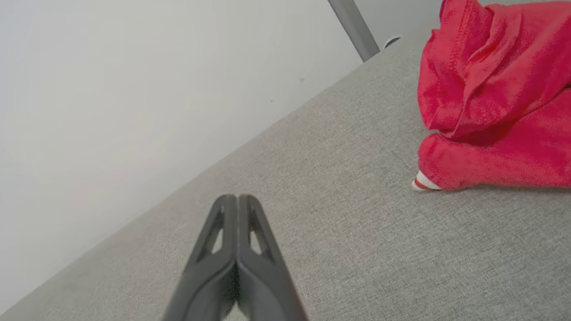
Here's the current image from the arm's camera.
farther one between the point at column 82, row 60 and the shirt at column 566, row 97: The point at column 82, row 60
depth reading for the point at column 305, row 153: 36 centimeters
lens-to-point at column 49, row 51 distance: 59 centimeters
